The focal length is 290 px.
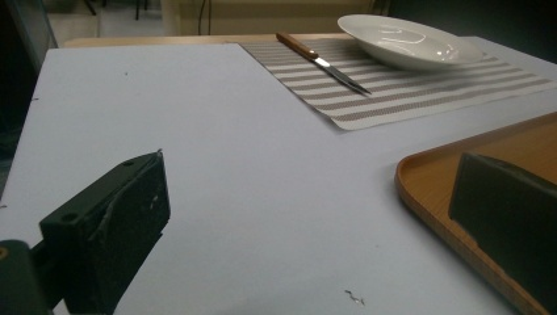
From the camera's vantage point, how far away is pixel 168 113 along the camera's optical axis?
9.63 inches

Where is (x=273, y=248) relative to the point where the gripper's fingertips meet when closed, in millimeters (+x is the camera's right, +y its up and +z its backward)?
(-12, -48, -45)

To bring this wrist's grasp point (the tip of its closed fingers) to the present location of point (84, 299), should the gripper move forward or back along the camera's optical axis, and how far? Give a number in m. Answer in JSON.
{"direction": "back", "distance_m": 0.053}

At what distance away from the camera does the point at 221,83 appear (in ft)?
0.989

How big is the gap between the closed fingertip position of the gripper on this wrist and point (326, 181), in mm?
96

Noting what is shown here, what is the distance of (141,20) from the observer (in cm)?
265.0

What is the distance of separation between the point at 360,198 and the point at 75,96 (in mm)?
253

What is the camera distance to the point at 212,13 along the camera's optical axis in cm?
146.7

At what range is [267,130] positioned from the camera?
0.801ft

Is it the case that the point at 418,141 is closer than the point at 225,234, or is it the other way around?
the point at 225,234

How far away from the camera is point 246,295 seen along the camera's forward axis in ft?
0.444

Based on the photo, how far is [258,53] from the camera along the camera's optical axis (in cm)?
38.5

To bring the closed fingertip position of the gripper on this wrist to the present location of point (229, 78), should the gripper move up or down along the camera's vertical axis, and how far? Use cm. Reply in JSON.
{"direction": "up", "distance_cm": 9.0}

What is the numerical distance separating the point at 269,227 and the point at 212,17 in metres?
1.559

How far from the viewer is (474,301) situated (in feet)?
0.483

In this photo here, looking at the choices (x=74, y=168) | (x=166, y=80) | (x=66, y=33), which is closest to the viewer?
(x=74, y=168)

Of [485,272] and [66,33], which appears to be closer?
[485,272]

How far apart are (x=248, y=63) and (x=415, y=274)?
29.2cm

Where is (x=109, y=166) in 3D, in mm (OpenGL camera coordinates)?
(-112, -5, -188)

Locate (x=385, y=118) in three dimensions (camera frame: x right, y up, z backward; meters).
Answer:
(0.108, 0.040, -0.288)

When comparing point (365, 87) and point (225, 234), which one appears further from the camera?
point (365, 87)

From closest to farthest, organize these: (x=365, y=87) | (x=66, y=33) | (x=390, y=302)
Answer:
(x=390, y=302) < (x=365, y=87) < (x=66, y=33)

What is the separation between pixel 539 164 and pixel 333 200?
206mm

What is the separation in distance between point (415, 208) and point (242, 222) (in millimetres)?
109

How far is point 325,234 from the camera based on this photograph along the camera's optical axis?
0.552 feet

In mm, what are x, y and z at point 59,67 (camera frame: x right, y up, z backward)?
(-224, 92, -289)

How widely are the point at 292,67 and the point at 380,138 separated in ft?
0.523
